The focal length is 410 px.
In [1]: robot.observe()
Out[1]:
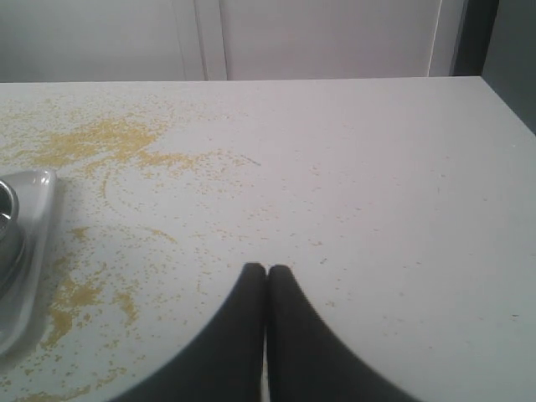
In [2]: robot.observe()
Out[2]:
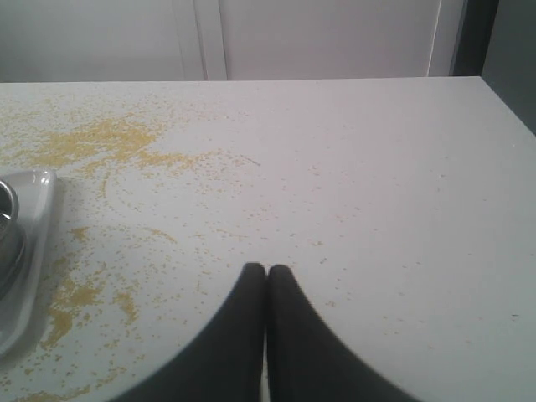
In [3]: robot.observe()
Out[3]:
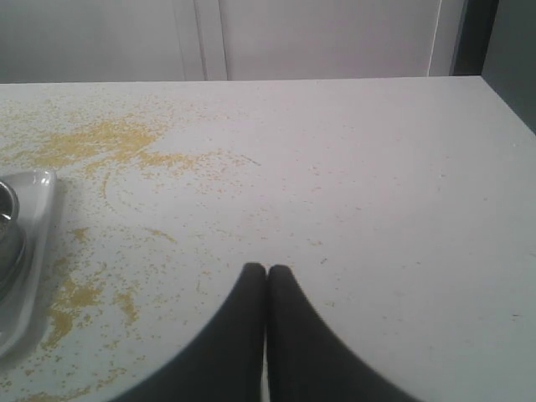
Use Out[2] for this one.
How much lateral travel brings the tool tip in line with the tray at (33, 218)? left: 23.4 centimeters
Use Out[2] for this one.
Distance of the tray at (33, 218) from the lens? about 42.6 centimeters
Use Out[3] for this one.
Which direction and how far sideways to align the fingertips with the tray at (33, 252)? left: 21.1 centimeters
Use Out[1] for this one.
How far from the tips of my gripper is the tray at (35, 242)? about 35.0 centimeters
